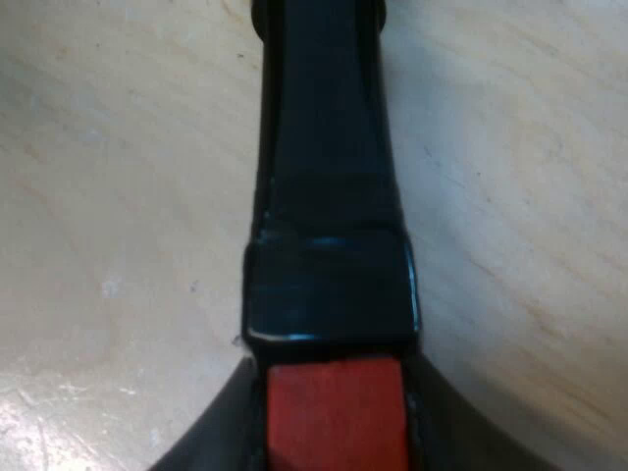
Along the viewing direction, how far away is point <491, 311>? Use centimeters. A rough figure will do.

14 centimeters.

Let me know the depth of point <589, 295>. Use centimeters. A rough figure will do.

14 centimeters.

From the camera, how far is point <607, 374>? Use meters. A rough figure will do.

0.13 meters.

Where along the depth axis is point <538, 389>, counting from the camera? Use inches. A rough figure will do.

5 inches.

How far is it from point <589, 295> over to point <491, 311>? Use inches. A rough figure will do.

1 inch.

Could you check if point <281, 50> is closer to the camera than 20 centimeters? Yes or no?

Yes.

